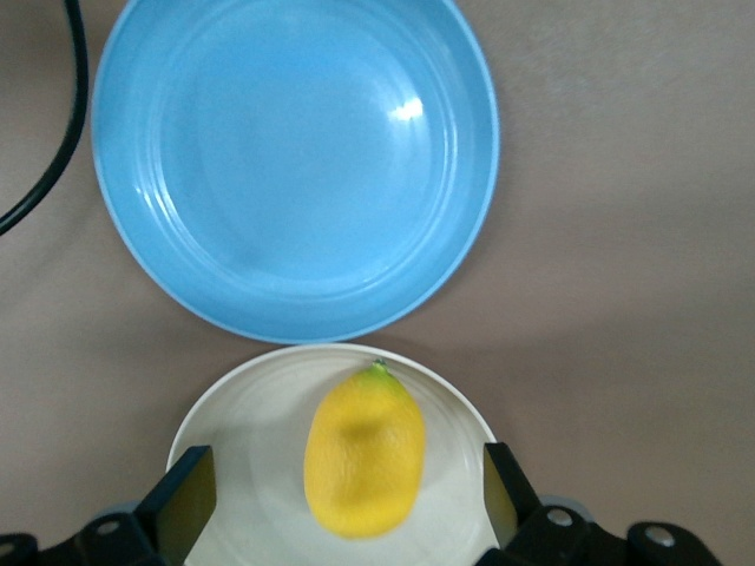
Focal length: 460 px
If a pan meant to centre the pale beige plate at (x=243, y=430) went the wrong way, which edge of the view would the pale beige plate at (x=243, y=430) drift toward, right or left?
Left.

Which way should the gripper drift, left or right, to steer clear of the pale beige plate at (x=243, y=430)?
Right.

